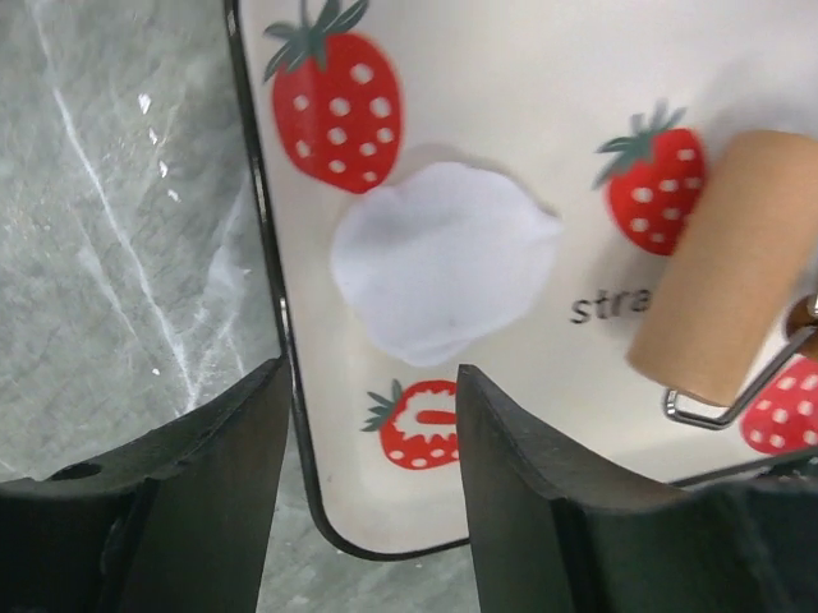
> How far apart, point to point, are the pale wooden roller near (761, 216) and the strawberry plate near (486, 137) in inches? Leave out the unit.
3.8
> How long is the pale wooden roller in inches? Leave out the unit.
3.7
